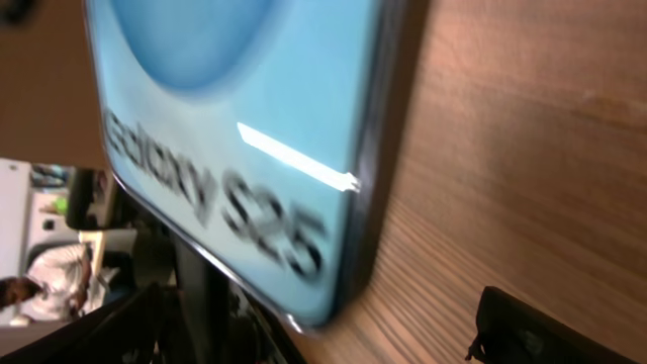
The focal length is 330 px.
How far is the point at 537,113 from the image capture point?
9.24 inches

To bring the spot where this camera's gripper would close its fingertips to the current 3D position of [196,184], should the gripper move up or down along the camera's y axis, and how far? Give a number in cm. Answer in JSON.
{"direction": "up", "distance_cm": 3.4}

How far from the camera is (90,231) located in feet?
4.916

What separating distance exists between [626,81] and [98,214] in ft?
6.545

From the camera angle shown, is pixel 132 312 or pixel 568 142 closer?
pixel 132 312

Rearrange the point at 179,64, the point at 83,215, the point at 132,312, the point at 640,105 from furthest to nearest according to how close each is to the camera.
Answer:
the point at 83,215 > the point at 640,105 > the point at 132,312 > the point at 179,64

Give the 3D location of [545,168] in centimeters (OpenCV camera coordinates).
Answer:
(15.8, -0.9, 22.8)

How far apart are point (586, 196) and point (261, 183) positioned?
0.248m

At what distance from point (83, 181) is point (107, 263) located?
3.144ft

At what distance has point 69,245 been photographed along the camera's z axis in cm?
197.9

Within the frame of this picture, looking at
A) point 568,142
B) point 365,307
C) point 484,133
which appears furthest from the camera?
point 365,307

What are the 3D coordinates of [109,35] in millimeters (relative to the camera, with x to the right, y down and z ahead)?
(-39, -27, 60)

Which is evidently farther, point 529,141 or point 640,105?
point 529,141

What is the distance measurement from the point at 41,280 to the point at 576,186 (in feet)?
8.328

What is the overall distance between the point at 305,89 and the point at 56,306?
266.6 centimetres

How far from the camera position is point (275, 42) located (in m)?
0.035

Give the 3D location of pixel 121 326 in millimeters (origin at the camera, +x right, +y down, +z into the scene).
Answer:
(-46, 34, 76)

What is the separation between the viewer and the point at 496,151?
0.253 metres

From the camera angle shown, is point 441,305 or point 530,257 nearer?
point 530,257

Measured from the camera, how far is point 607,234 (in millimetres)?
201

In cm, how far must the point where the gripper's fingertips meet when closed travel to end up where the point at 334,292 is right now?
6.2

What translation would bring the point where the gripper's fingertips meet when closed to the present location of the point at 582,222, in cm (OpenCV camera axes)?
(17.0, -0.8, 11.6)

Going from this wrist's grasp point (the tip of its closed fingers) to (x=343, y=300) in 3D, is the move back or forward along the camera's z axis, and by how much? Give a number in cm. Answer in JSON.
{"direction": "back", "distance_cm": 5.7}

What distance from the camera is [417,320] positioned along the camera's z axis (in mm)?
290

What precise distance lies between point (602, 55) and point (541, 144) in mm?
64

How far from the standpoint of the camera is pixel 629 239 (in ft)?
0.637

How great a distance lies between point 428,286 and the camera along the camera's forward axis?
0.285 metres
